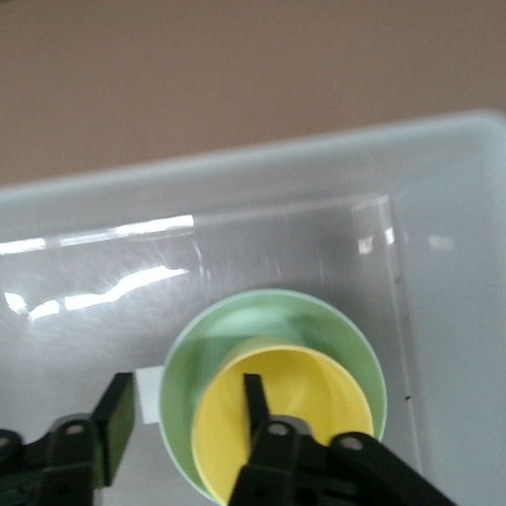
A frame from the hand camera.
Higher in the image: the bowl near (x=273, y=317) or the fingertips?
The bowl near (x=273, y=317).
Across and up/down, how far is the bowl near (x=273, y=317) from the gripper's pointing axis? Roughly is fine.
5 centimeters right, 2 centimeters up.
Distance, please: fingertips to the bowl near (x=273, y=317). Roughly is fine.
9 centimeters.
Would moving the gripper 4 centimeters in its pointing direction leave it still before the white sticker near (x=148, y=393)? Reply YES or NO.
YES.
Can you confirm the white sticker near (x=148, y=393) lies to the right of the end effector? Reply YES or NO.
NO.
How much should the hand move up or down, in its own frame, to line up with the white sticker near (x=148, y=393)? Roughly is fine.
3 centimeters down.
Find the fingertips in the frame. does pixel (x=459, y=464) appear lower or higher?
Lower.
